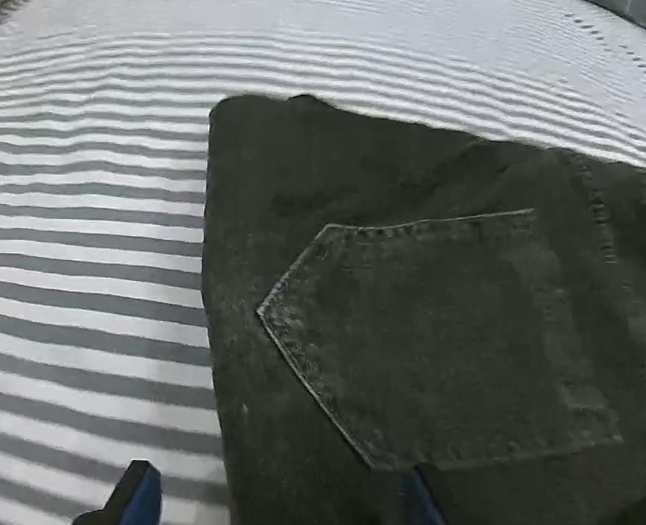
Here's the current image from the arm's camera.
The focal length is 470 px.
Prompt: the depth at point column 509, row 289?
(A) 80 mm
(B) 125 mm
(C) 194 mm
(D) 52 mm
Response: (C) 194 mm

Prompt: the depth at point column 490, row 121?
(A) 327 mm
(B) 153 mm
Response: (A) 327 mm

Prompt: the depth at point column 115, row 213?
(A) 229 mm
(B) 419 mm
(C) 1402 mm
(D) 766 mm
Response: (A) 229 mm

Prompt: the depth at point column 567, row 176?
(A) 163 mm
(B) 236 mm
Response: (B) 236 mm

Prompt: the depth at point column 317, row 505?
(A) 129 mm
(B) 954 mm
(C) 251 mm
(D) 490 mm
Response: (A) 129 mm

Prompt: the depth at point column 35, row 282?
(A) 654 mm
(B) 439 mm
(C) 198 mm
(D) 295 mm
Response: (C) 198 mm

